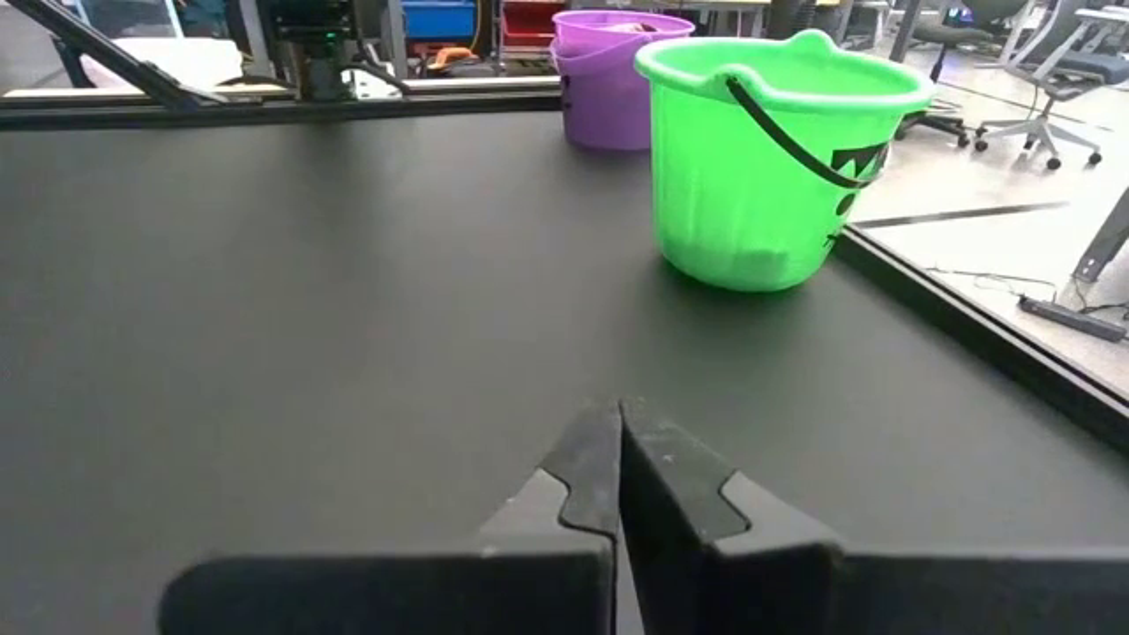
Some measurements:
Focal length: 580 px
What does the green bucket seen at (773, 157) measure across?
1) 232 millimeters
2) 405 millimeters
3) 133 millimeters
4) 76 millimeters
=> 3)
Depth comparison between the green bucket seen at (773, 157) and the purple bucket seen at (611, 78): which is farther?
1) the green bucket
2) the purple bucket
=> 2)
